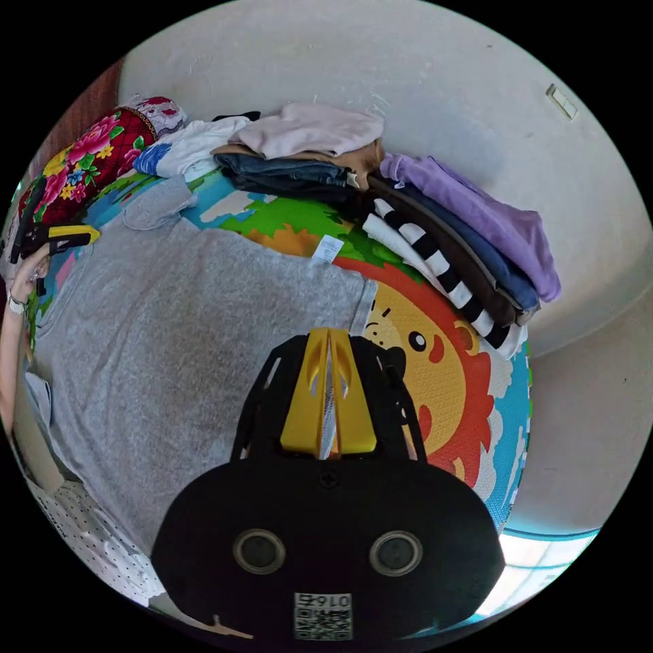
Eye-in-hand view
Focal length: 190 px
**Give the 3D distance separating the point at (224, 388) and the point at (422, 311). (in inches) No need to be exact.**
Somewhere around 12 inches.

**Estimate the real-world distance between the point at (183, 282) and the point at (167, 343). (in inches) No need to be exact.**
My estimate is 4 inches.

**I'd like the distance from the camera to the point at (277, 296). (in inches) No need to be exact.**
9 inches or so.

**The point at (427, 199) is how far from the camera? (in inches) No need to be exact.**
Somewhere near 10 inches.

